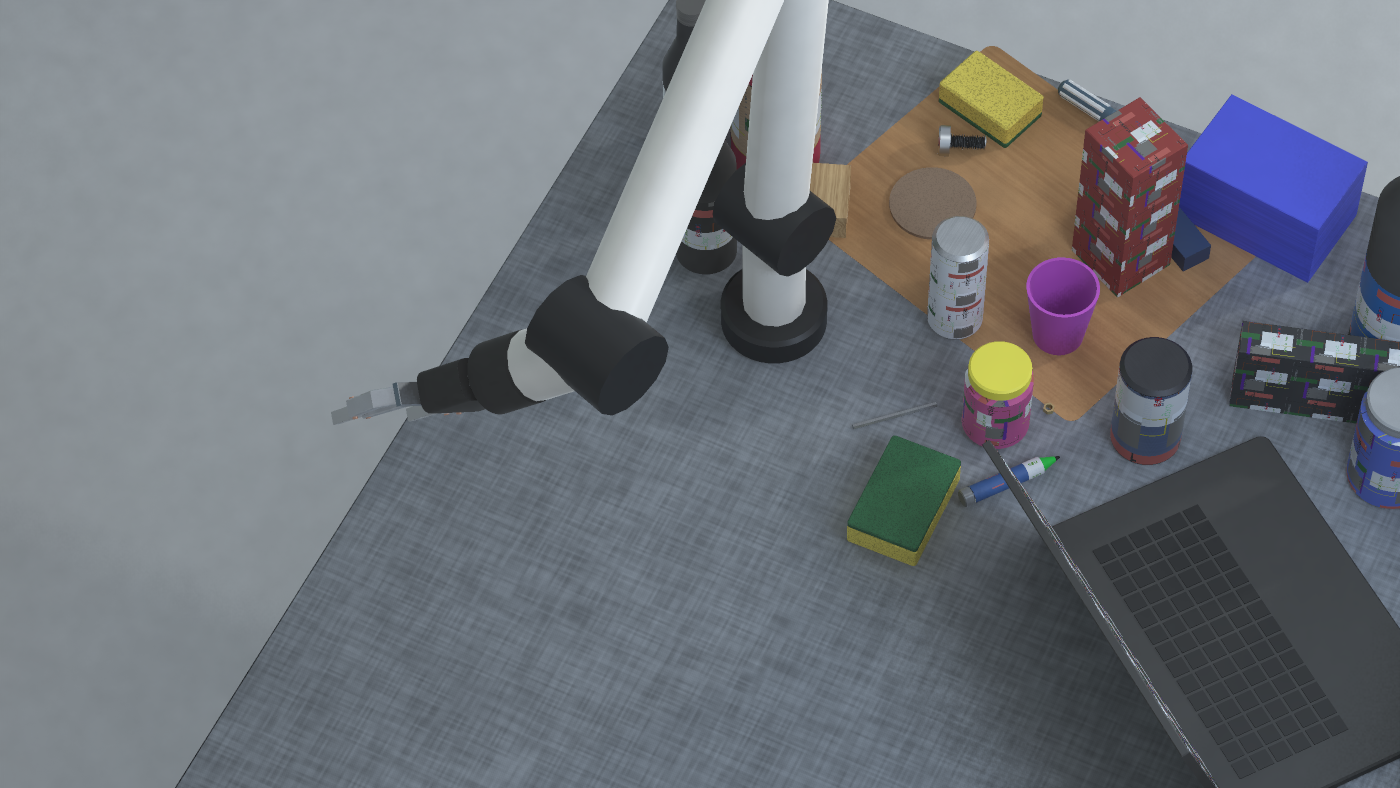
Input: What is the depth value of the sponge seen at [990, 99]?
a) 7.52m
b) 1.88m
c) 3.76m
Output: c)
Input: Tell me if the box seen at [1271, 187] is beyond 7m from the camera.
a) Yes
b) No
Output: b)
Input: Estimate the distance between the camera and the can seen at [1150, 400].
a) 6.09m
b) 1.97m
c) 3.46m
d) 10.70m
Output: c)
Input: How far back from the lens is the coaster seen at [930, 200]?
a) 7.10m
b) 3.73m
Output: b)
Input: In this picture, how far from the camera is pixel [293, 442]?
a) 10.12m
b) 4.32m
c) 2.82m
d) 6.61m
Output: b)
